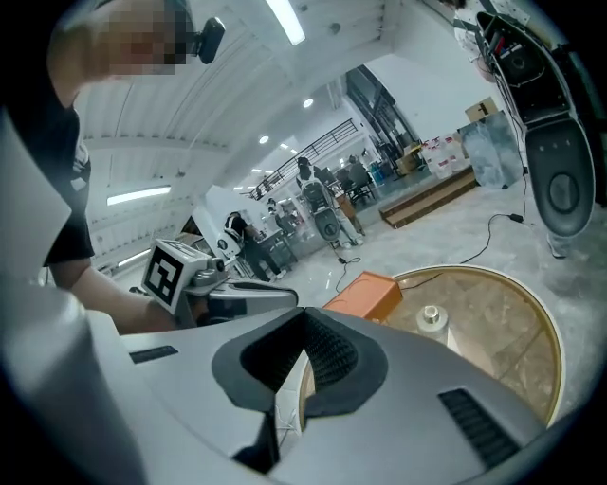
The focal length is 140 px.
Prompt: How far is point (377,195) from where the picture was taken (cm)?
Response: 294.3 cm.

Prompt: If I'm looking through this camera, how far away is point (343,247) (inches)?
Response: 89.1 in.

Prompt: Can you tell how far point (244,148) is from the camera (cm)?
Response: 266.2 cm.

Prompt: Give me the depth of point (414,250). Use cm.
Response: 115.2 cm.

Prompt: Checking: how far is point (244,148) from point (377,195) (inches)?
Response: 123.3 in.

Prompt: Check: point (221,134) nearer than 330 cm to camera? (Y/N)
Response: Y.

